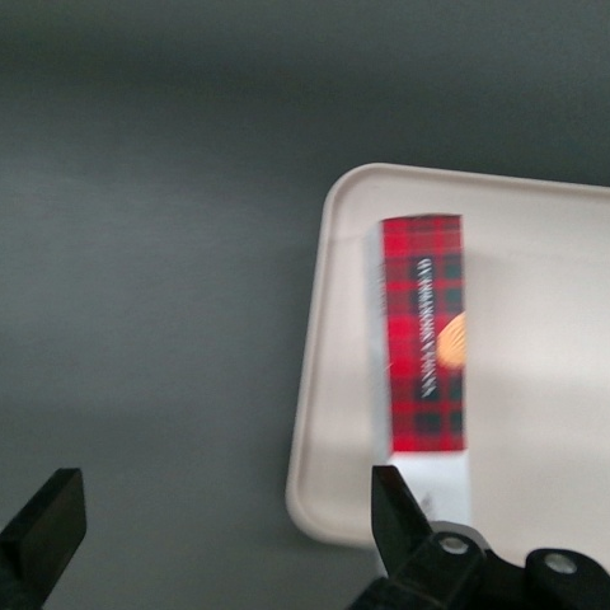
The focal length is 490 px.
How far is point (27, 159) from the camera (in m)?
0.37
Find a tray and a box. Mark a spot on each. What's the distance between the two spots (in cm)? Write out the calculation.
Tray: at (563, 383), depth ≈ 34.1 cm
Box: at (422, 348), depth ≈ 24.3 cm
Gap across the image ≈ 13.5 cm
Depth gap = 34.1 - 24.3 = 9.8 cm
Total distance = √(gap across the image² + depth gap²) = √(13.5² + 9.8²) = 16.7 cm
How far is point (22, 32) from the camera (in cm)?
36.2
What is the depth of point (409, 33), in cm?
33.9
